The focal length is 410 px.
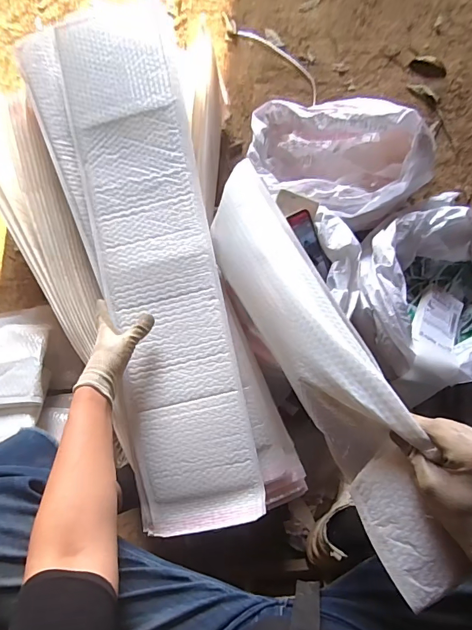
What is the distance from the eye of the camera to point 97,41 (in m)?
0.729

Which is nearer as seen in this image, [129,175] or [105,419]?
[105,419]

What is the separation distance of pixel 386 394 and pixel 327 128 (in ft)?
1.963

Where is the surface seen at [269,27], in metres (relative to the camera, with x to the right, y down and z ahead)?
(0.071, -0.567, 1.071)

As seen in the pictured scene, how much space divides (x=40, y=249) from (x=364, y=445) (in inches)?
24.68

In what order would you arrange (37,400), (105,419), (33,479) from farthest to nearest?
(37,400) > (105,419) > (33,479)

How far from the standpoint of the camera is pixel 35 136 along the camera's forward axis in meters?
0.790

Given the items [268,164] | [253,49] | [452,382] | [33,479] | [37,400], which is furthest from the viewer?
[253,49]

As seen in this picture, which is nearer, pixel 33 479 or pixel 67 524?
pixel 67 524

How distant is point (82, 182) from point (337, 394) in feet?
1.726

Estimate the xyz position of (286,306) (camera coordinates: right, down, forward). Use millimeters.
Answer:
(59, 4, 500)

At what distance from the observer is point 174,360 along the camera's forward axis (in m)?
0.618

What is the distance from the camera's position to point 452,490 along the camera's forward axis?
0.330 m

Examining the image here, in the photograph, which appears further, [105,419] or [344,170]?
[344,170]

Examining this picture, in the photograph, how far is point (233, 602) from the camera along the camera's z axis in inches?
17.37

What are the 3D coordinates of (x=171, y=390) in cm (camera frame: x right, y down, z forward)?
(-9.7, 12.7, 60.4)

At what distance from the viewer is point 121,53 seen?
2.382ft

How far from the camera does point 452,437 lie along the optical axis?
34.0cm

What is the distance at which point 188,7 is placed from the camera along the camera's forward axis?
1102 millimetres

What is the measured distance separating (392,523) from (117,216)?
57.2cm

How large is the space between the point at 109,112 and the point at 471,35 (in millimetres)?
790

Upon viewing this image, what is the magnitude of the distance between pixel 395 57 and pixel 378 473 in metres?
0.944

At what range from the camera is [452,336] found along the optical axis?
746 mm
